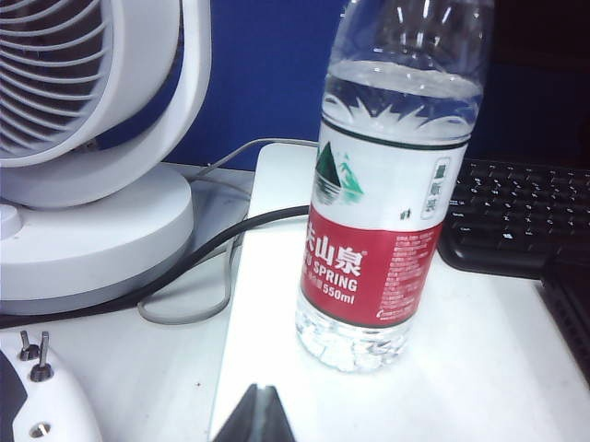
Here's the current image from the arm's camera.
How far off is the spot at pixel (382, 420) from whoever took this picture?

17.2 cm.

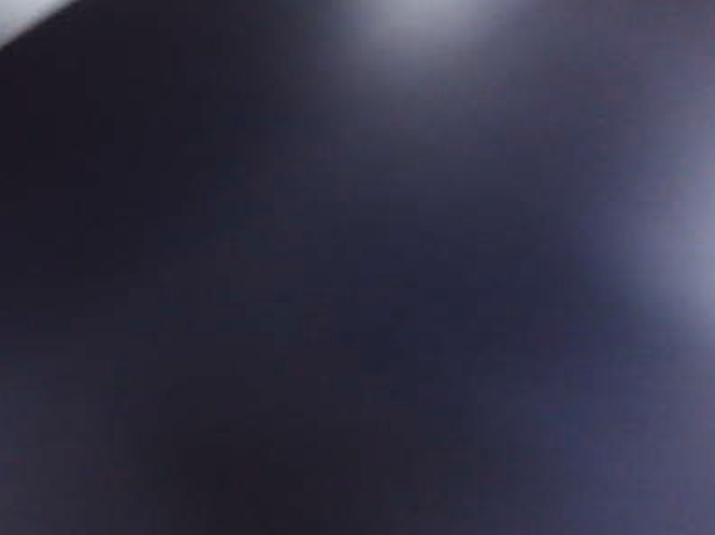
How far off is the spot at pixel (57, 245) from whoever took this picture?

13.8 cm.

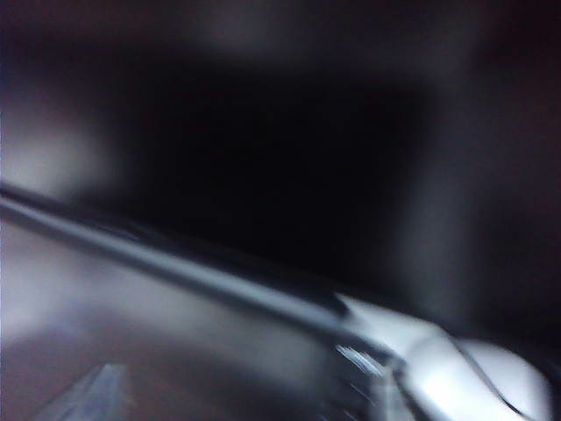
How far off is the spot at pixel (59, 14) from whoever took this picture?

19.5 cm.

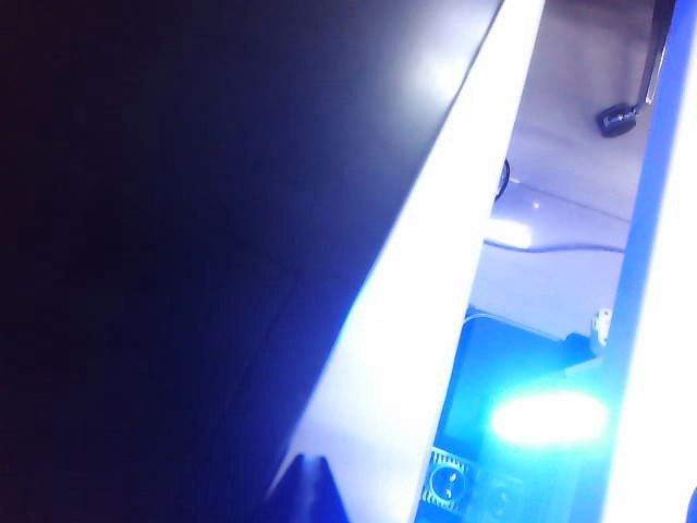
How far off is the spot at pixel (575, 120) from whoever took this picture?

112.5 cm.

